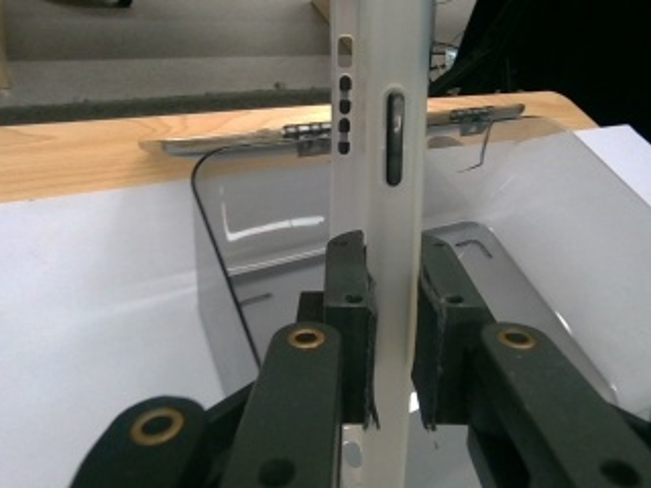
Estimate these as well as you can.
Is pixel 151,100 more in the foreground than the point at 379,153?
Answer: No
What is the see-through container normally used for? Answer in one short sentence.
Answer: It is normally used for holding or storing things.
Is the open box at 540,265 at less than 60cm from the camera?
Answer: Yes
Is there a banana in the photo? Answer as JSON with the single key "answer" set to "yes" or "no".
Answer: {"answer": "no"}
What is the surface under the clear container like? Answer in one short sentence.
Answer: It is a light wooden table partly covered by a white sheet.
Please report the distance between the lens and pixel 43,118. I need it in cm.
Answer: 114.1cm
